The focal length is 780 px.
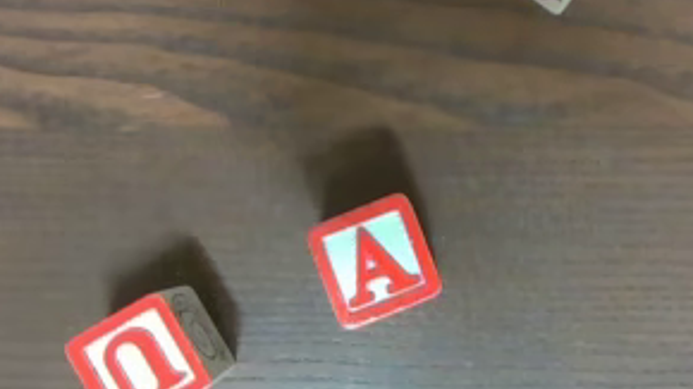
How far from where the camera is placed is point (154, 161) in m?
0.254

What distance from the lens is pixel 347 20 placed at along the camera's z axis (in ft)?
0.823

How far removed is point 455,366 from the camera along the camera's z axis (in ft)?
0.793

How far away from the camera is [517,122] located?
244 mm

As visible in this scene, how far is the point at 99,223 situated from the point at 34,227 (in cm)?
2.0

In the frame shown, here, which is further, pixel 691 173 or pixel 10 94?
pixel 10 94

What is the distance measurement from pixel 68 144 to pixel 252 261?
68 millimetres

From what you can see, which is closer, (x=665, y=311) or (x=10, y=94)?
(x=665, y=311)

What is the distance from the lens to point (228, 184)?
25.2 centimetres

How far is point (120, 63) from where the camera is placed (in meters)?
0.257

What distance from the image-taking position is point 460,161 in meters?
0.245

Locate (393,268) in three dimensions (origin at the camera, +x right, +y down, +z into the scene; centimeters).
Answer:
(1.3, 2.1, 21.5)

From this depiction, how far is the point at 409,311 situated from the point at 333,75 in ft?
0.258

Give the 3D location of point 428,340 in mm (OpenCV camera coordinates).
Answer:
(27, 46, 243)

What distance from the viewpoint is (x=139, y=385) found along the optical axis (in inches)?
8.64

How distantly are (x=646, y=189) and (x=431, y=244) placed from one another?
0.071 meters
